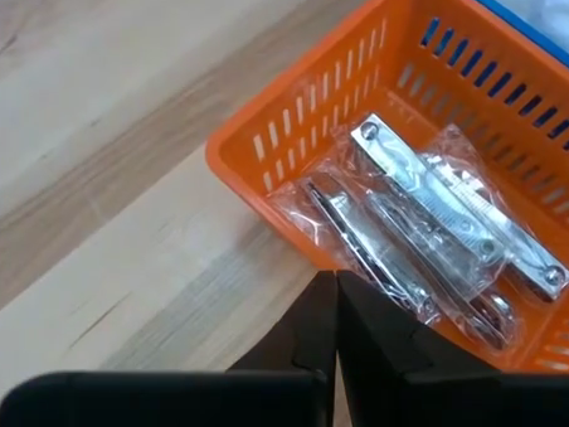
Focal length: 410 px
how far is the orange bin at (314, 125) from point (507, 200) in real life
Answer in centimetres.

~9.9 centimetres

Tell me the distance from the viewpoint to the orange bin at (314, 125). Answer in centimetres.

16.9 centimetres from the camera.

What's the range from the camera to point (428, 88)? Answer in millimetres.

About 186 millimetres.

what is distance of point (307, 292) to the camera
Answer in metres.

That's 0.089 metres.

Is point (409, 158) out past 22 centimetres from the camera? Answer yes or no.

No

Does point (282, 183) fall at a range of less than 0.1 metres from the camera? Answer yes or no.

No

